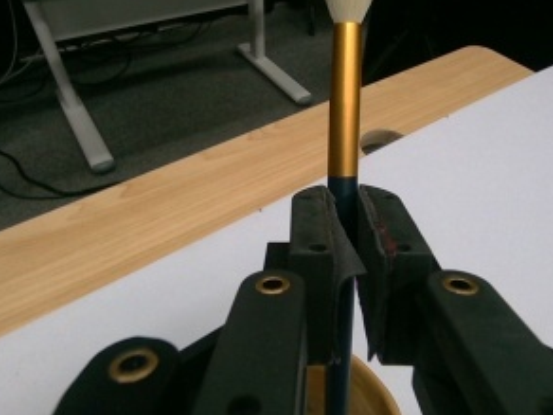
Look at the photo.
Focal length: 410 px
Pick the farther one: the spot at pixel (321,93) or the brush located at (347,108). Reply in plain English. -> Ranking the spot at pixel (321,93) and the brush located at (347,108) by depth, the farther comes out as the spot at pixel (321,93).
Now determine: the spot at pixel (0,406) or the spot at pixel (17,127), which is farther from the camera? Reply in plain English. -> Between the spot at pixel (0,406) and the spot at pixel (17,127), the object deeper in the scene is the spot at pixel (17,127).
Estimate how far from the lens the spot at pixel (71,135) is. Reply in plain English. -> The spot at pixel (71,135) sits 56.4 in from the camera.
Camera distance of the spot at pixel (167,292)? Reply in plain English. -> The spot at pixel (167,292) has a depth from the camera of 9.8 in.
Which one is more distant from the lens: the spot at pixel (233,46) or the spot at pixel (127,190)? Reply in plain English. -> Measured from the camera, the farther of the spot at pixel (233,46) and the spot at pixel (127,190) is the spot at pixel (233,46).
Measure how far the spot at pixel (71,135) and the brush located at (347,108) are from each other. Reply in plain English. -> The spot at pixel (71,135) and the brush located at (347,108) are 60.0 in apart.
